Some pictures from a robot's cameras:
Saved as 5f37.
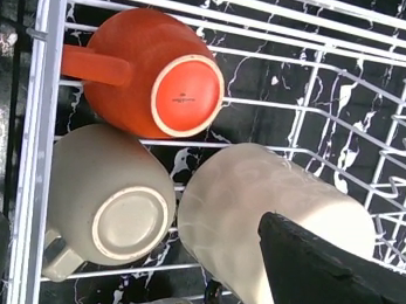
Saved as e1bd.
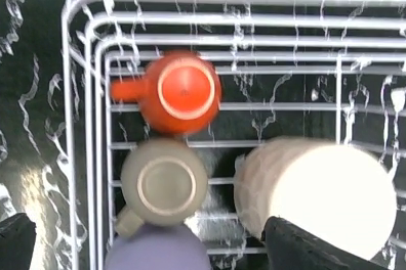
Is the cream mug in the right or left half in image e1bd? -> Right.
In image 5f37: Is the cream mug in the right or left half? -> Left.
